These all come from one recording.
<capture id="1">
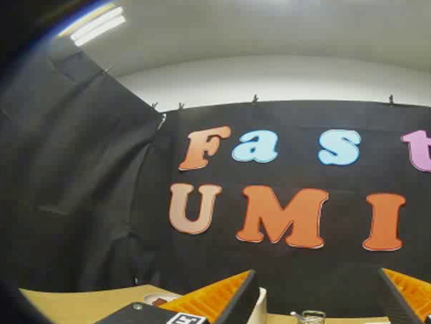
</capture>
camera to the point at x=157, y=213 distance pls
Approximately 1.21 m.
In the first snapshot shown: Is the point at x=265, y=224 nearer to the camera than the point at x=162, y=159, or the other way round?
The point at x=265, y=224, by the look of it.
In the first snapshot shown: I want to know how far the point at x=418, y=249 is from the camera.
Depth: 0.58 m.
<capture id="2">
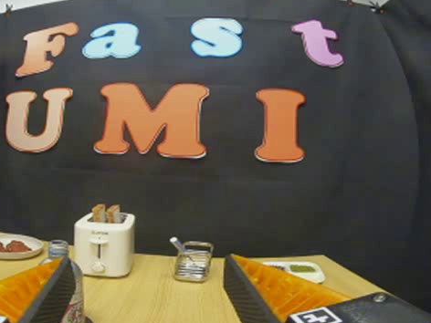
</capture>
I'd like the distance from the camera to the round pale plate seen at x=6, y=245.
Looks like 0.70 m.
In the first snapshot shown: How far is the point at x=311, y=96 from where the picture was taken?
The depth is 1.54 m.
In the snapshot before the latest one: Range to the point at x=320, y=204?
The camera is 0.85 m from the point at x=320, y=204.
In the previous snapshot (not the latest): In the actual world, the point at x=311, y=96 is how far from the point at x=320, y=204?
They're about 1.05 m apart.
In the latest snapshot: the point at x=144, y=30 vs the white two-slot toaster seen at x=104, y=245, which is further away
My answer is the point at x=144, y=30.
